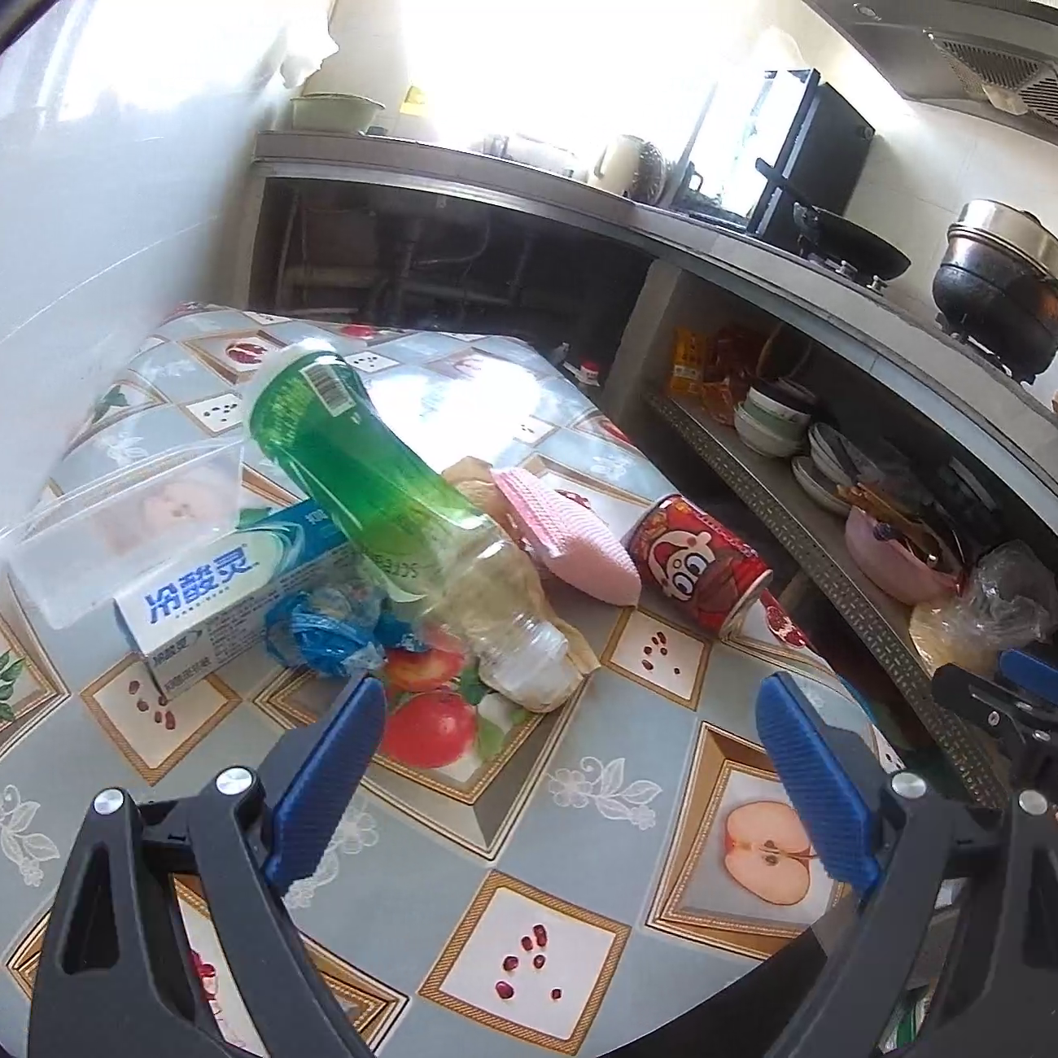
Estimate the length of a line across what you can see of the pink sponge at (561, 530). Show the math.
True span: about 12.5 cm
Opposite edges: (501, 470), (634, 604)
Span in pixels = sqrt((634 - 501)^2 + (604 - 470)^2) = 189 px
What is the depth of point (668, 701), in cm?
28.8
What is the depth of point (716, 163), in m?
1.231
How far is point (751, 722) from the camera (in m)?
0.292
